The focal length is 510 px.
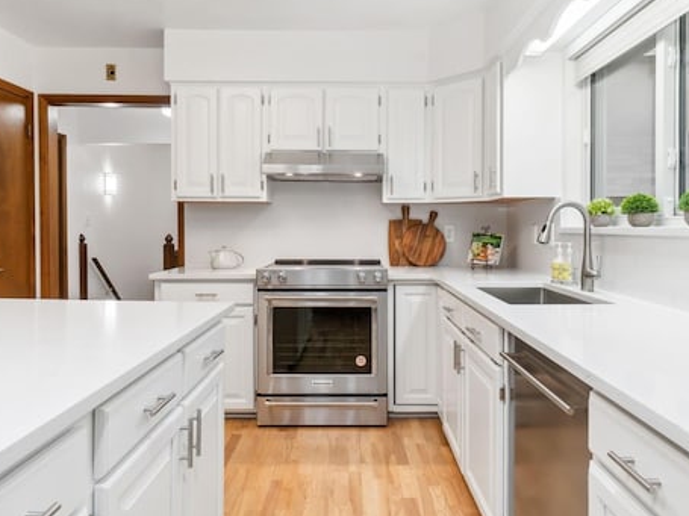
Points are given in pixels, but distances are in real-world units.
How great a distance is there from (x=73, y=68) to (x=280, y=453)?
3.06 metres

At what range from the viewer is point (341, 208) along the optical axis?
12.0 ft

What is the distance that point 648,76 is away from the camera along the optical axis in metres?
2.06

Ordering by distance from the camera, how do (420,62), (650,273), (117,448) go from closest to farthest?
(117,448)
(650,273)
(420,62)

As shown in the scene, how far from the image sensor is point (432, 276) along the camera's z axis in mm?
3016

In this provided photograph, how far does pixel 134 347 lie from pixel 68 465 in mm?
362

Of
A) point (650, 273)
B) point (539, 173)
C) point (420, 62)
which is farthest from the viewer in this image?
point (420, 62)

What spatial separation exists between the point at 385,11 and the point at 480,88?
0.73 m

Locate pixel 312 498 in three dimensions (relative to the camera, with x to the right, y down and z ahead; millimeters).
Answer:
(-134, 1034, 2230)

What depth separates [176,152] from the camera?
3323 mm

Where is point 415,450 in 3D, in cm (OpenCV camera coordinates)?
(38, 101, 270)

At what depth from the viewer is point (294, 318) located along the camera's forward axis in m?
3.02

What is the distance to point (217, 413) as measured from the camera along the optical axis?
65.9 inches

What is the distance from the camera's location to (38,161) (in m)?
3.74

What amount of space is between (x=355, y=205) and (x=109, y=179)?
453 centimetres

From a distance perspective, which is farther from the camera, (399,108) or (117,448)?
(399,108)

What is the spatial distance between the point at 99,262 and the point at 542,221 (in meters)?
5.78

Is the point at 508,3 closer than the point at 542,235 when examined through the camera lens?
No

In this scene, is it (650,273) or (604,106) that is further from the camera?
(604,106)

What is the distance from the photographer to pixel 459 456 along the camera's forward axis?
7.60 feet

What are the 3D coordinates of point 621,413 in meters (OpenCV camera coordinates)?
(0.51, 0.29, 0.92)

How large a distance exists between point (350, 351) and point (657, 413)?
2.34m

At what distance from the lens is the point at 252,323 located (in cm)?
311
